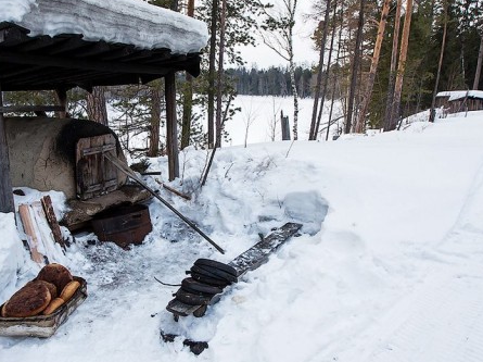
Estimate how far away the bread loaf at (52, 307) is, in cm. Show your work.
Endpoints: (42, 314), (62, 298)
Real span ≈ 25.1 cm
Apparent span = √((62 - 42)² + (314 - 298)²) = 26 px
Focal length ≈ 330 px
Distance from the camera = focal length · real span / apparent span = 330 · 25.1 / 26 = 318.6 cm
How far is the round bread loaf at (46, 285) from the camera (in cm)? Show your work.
Endpoints: (30, 281), (57, 296)
Real span ≈ 32.0 cm
Apparent span = √((57 - 30)² + (296 - 281)²) = 31 px
Distance from the camera = focal length · real span / apparent span = 330 · 32.0 / 31 = 340.6 cm
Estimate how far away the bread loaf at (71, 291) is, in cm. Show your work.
Endpoints: (77, 280), (62, 299)
Real span ≈ 26.0 cm
Apparent span = √((77 - 62)² + (299 - 280)²) = 24 px
Distance from the camera = focal length · real span / apparent span = 330 · 26.0 / 24 = 357.5 cm
